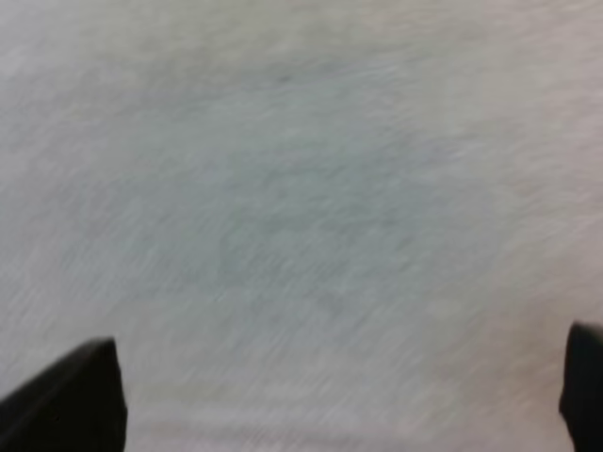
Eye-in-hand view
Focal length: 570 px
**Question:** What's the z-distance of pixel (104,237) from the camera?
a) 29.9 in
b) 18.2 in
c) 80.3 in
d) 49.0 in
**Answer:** b

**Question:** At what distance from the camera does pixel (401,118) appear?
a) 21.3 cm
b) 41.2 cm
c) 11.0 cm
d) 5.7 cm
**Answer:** b

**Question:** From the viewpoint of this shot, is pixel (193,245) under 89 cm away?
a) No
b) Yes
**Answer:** b

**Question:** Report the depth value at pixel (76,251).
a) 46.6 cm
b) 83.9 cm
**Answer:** a

